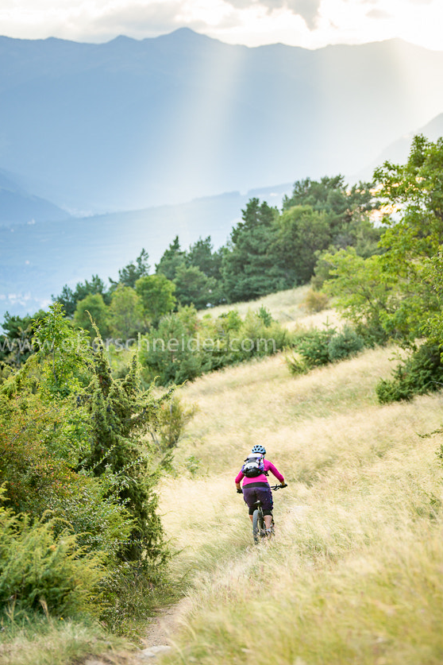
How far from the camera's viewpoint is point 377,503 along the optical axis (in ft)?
28.2

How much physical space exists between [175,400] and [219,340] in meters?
13.5

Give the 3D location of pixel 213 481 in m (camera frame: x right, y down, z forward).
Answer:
(-0.20, 3.65, 14.17)

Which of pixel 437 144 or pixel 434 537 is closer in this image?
pixel 434 537

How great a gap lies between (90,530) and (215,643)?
3471mm

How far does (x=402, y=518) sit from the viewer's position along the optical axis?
270 inches

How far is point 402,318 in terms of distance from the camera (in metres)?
17.4

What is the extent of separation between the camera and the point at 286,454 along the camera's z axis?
47.4 feet

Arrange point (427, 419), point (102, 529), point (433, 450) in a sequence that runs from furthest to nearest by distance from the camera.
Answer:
point (427, 419), point (433, 450), point (102, 529)

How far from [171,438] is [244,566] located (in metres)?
11.1

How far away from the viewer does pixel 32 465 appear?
7.42 meters

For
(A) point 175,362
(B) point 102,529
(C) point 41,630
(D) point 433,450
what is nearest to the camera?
(C) point 41,630

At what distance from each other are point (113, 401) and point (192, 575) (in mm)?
2909

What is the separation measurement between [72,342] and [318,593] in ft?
20.5

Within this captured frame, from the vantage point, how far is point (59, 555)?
5874 millimetres

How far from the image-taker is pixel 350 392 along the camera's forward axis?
19468mm

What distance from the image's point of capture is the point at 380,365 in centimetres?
2122

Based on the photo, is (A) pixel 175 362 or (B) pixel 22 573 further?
(A) pixel 175 362

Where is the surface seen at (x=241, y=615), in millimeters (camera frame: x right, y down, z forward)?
(179, 2493, 5056)

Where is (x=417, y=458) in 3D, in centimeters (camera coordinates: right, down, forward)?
(365, 233, 1060)

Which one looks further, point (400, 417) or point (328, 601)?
point (400, 417)

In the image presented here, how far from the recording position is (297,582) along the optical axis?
5323 millimetres

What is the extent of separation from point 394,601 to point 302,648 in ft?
2.48
